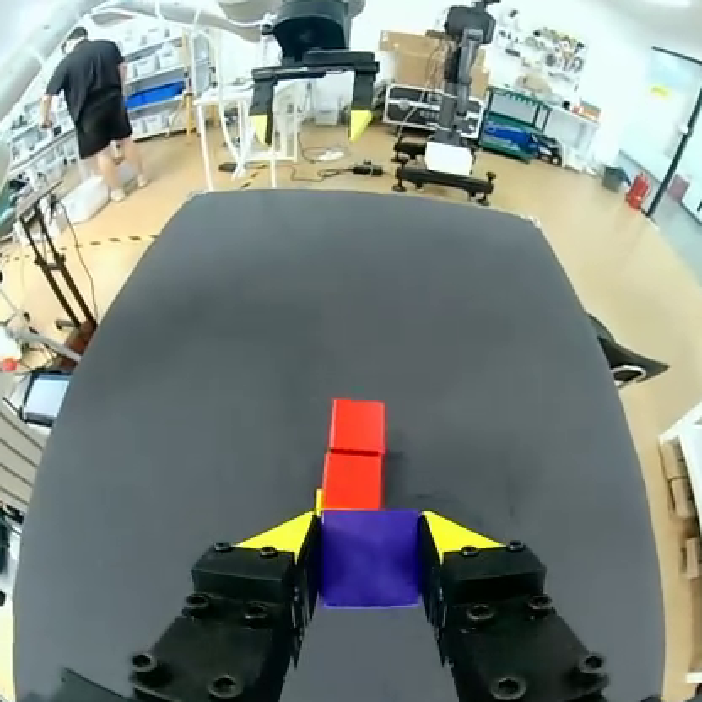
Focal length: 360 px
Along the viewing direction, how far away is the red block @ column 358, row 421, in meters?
0.193 m
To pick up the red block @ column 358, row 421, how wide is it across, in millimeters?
29 mm
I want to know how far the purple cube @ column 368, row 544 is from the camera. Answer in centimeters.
10.4 cm
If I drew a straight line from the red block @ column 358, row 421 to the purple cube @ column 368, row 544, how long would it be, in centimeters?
9.5 cm
